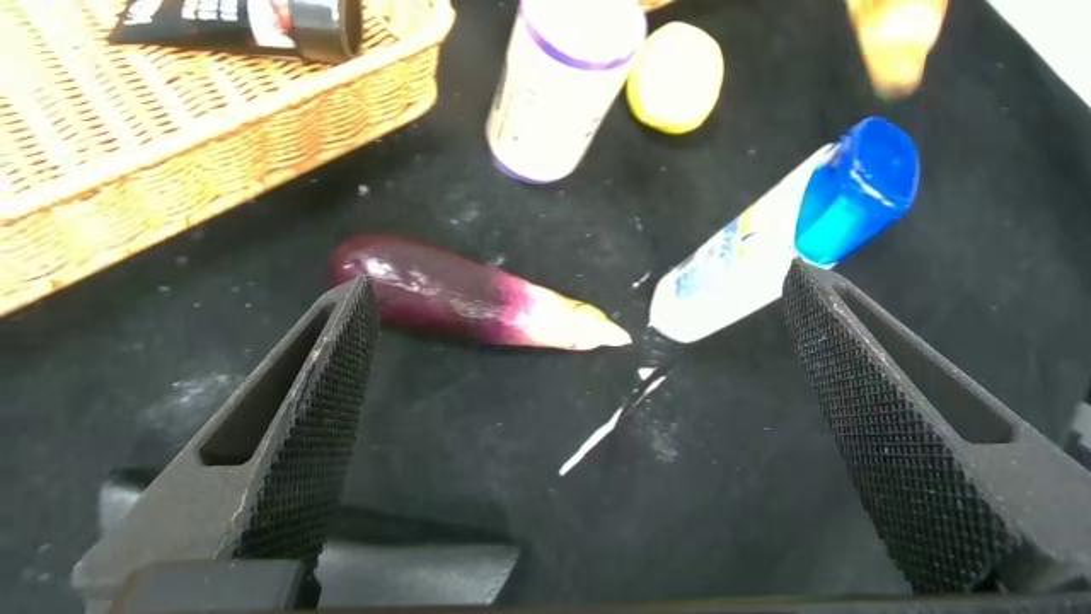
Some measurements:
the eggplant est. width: 4.0cm.
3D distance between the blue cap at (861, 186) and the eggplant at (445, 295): 18.9cm.
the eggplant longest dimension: 15.5cm.
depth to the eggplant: 28.1cm.
